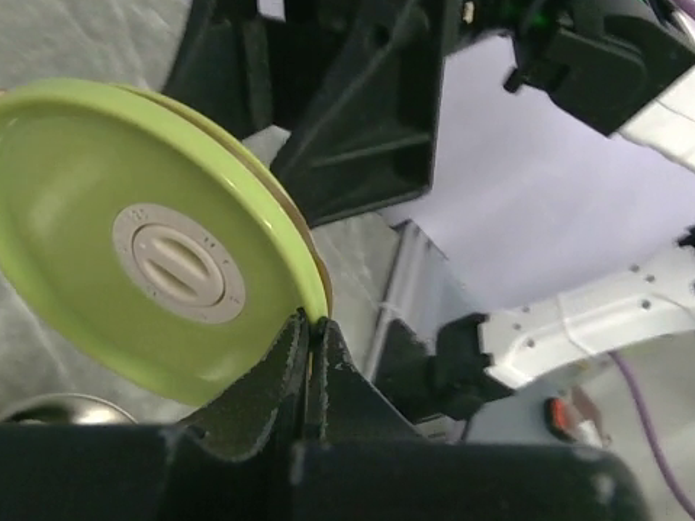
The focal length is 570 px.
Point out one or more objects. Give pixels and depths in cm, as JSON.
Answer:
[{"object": "green lid", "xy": [138, 260], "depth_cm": 16.1}]

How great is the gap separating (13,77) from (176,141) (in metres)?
0.423

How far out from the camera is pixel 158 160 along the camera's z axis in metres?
0.135

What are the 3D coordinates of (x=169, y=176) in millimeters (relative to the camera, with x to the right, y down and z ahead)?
(-43, -20, 137)

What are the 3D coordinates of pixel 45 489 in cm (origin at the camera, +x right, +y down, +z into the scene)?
(-1.7, 1.3, 3.2)

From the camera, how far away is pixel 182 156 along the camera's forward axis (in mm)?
130

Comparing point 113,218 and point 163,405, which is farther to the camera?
point 163,405

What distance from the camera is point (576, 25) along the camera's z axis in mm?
253

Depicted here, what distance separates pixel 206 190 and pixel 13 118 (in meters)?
0.052

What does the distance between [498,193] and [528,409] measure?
13.62 inches

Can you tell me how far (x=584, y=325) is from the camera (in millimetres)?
480

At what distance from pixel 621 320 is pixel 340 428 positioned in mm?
446

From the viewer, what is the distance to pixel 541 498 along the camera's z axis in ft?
0.104

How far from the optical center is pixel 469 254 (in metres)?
0.868

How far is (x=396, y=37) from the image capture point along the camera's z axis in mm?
177

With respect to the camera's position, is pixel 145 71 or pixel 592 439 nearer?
pixel 145 71

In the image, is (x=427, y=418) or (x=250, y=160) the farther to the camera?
(x=427, y=418)

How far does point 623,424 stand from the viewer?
1.053 meters
